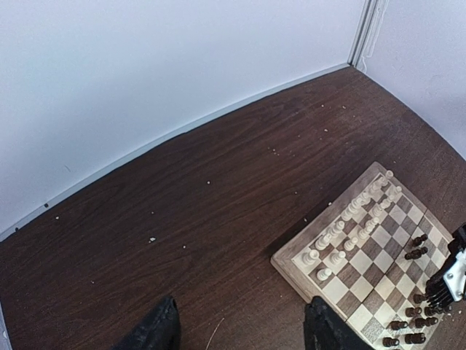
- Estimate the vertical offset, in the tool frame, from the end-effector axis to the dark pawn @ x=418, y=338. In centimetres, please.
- Move the gripper 20.6 centimetres down.
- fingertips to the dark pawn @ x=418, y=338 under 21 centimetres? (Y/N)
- N
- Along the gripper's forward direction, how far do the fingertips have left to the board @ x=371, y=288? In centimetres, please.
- The board @ x=371, y=288 is 15.2 centimetres ahead.
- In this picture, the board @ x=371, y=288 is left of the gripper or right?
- The answer is right.
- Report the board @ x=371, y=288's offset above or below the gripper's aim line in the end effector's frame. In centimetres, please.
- Move 18.2 centimetres down.
